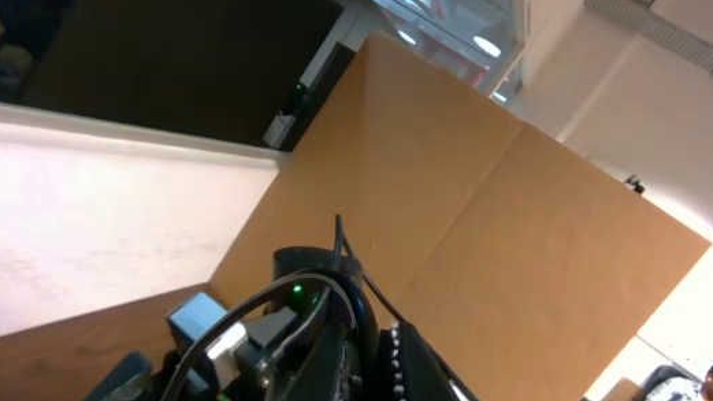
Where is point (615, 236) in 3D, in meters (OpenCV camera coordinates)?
(0.503, 0.069, 0.843)

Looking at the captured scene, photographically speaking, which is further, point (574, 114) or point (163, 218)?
point (574, 114)

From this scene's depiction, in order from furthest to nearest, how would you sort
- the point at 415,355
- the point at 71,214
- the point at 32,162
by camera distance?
the point at 71,214 → the point at 32,162 → the point at 415,355

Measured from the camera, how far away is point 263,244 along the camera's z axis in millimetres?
1121

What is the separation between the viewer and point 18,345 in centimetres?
73.0

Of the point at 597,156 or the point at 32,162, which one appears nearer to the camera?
the point at 32,162

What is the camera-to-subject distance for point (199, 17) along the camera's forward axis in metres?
0.727

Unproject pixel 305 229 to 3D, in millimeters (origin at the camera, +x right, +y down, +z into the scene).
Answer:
(-120, 68, 1078)

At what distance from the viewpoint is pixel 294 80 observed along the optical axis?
39.51 inches

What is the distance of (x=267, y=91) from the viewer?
951 millimetres

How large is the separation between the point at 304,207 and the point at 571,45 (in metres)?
3.154

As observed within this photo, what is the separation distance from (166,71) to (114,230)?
28.7 centimetres

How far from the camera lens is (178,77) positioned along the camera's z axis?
0.759 meters

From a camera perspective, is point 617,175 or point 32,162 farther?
point 617,175

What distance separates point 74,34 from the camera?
0.616 metres

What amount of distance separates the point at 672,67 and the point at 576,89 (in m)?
0.661

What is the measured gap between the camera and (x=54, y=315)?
793 millimetres

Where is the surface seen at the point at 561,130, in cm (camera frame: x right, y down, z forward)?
(162.2, -55.1, 343.1)

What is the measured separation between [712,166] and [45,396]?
3.924 meters

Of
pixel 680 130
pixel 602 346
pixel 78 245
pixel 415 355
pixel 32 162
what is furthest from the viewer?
pixel 680 130

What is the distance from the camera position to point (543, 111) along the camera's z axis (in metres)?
3.466

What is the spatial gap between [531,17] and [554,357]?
5.815ft

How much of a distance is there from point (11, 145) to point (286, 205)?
2.005 feet
